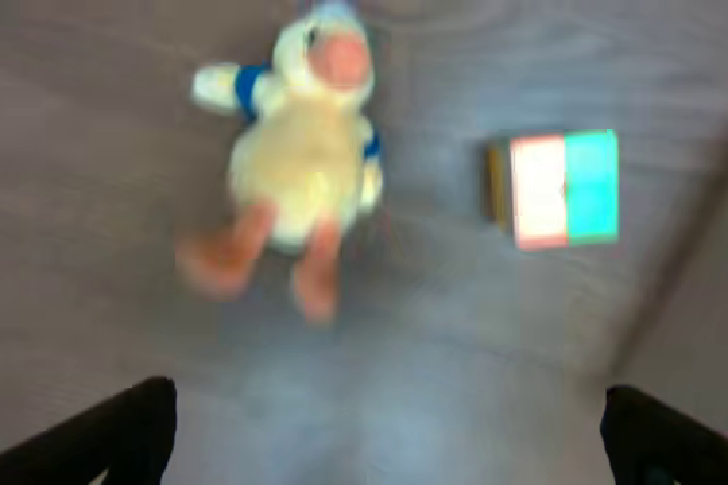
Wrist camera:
Which side of the colour-block cube near x=562, y=189, right or left from the camera's view, can a gripper come in from sideways with no risk of bumping the yellow plush duck near x=302, y=154?
A) left
B) right
B
If the image were rotated by 180 degrees, would the yellow plush duck near x=302, y=154 lie to the right or left of the colour-block cube near x=562, y=189?
A) left
B) right
B
